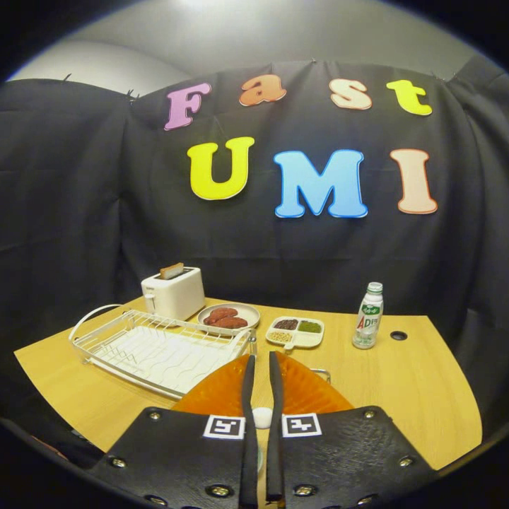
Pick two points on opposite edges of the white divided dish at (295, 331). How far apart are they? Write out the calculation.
Actual size ≈ 16.1 cm
Edges: (266, 333), (324, 333)
Size in the image = 324 - 266 = 58 px
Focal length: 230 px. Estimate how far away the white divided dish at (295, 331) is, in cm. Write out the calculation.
Depth = focal length * actual size / size in the image = 230 * 16.1 / 58 = 63.8 cm
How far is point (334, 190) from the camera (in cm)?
77.7
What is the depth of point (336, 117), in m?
0.700
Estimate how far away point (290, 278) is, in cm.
88.8
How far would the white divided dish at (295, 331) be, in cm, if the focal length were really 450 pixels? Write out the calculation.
Depth = focal length * actual size / size in the image = 450 * 16.1 / 58 = 124.9 cm
